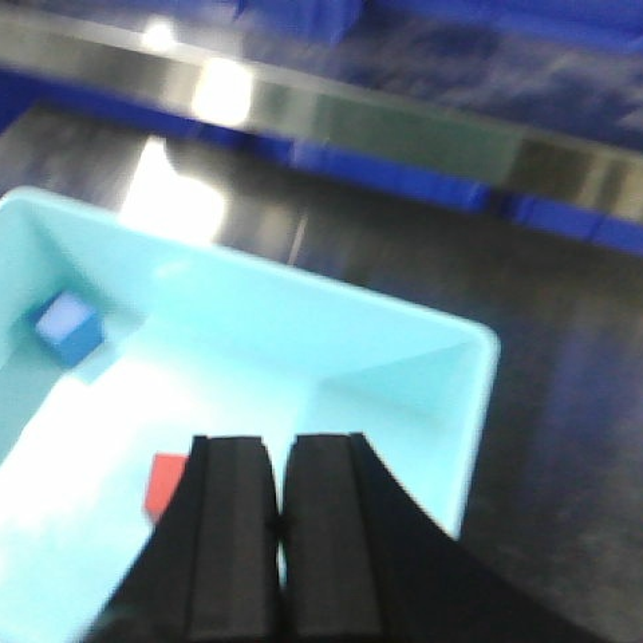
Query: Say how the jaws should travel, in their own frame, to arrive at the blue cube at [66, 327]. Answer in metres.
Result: 0.140 left; 0.111 down; 0.320 forward
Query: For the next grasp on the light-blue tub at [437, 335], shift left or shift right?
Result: right
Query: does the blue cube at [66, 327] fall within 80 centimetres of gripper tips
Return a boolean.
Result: true
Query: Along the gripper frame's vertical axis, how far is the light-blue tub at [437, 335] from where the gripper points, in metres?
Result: 0.085 down
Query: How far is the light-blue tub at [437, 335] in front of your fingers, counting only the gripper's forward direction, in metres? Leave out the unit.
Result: 0.247
